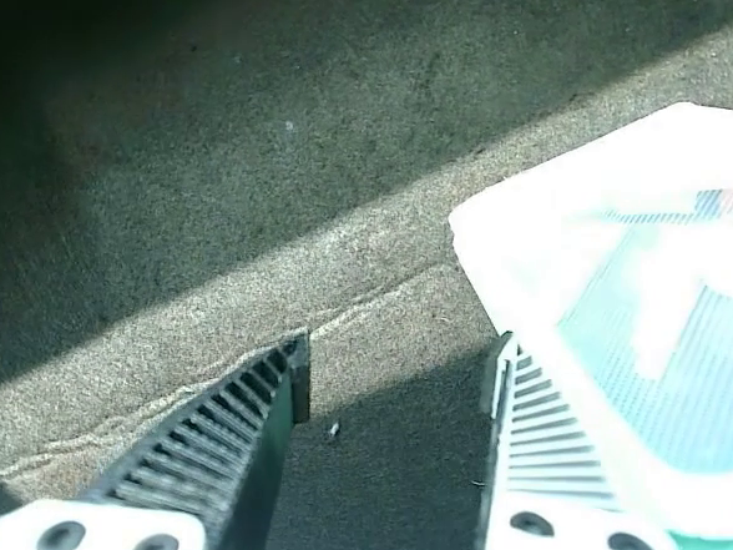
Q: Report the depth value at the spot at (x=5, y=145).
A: Roughly 33.3 centimetres from the viewpoint.
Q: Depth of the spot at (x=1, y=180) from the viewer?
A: About 33.3 centimetres from the camera.
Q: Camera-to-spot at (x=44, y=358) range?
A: About 32.4 centimetres.
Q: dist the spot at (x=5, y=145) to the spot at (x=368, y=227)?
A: I'd say 22.4 centimetres.
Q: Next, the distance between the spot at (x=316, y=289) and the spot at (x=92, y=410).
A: My estimate is 14.5 centimetres.
